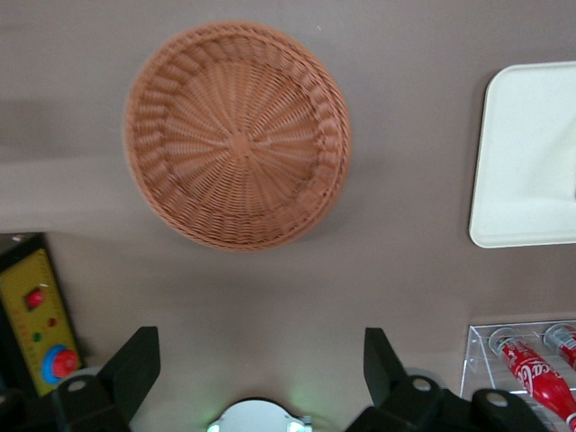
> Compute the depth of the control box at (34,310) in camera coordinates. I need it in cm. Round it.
around 53 centimeters
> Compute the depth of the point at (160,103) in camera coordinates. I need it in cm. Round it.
around 47 centimeters
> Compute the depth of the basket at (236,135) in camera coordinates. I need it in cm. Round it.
around 49 centimeters
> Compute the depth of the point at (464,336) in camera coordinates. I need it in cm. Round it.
around 61 centimeters
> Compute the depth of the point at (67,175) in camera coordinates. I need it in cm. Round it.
around 52 centimeters
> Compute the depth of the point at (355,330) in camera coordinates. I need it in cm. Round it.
around 61 centimeters
